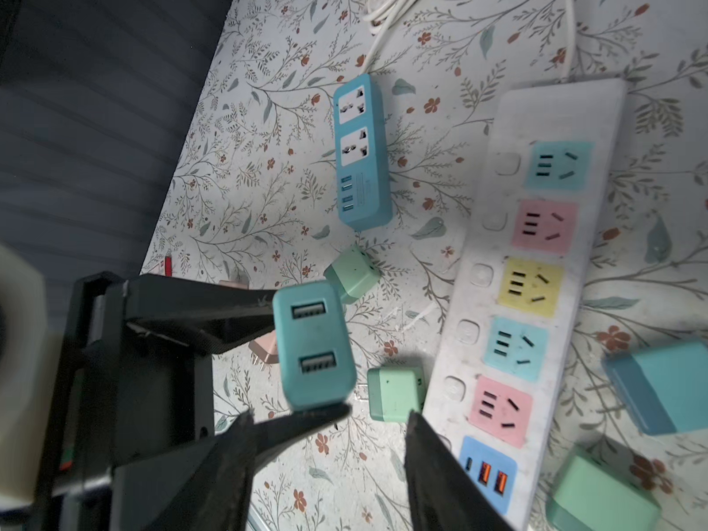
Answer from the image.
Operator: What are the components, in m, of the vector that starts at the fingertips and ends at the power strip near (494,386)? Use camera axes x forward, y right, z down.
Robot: (0.117, 0.118, 0.035)
